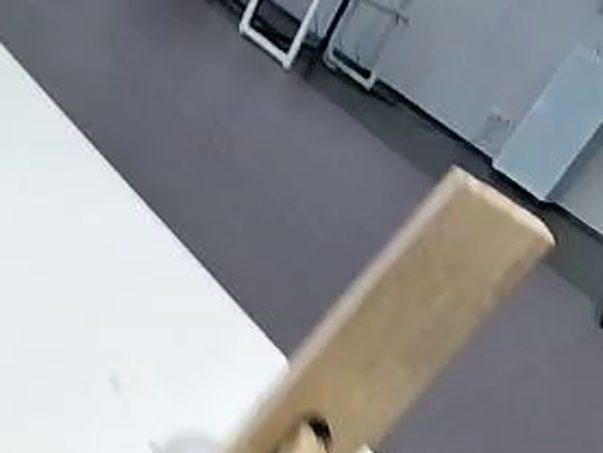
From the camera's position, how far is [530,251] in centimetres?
16.5

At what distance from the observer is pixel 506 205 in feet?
0.534

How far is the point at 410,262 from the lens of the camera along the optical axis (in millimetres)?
167

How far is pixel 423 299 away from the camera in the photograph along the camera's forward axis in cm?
17.0

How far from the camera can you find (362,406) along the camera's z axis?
18.1 cm

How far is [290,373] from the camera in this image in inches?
7.14

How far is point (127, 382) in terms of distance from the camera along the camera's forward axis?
0.403m
